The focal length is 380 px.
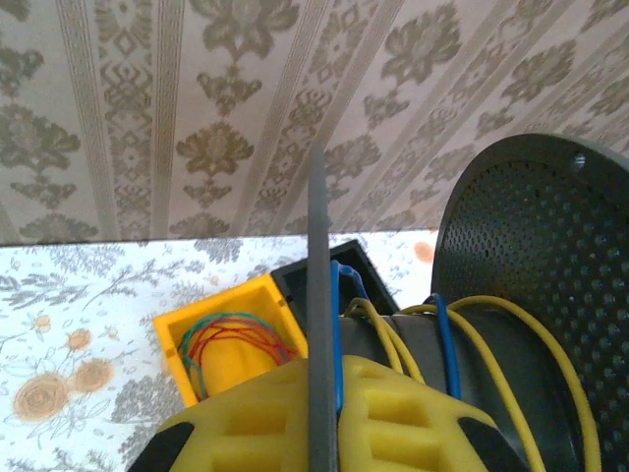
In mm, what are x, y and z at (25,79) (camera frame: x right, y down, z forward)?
(-190, -102, 246)

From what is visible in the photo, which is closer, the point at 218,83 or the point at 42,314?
the point at 218,83

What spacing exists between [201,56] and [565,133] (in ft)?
1.429

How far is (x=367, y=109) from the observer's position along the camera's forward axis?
348 mm

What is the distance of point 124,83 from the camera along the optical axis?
0.266 metres

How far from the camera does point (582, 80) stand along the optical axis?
384 millimetres

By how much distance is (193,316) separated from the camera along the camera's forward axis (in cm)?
35.2

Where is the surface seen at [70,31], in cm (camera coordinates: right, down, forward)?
(-14.9, -12.3, 22.7)

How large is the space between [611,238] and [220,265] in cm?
42.1

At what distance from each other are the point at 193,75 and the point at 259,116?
2.62 inches

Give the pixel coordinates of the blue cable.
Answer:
[336,324]

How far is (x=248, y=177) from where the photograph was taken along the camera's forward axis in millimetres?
394

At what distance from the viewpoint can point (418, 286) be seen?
0.560 metres

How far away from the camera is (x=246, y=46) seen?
0.867 ft

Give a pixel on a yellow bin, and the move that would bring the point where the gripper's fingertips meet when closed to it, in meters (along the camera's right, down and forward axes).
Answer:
[211, 305], offset (-0.102, 0.030, 0.266)

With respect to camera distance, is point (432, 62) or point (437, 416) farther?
point (432, 62)

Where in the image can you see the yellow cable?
(485,350)

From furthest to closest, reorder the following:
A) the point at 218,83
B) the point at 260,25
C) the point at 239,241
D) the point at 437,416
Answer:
the point at 239,241, the point at 218,83, the point at 260,25, the point at 437,416

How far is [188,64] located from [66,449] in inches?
13.32

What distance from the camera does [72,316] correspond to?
0.383m
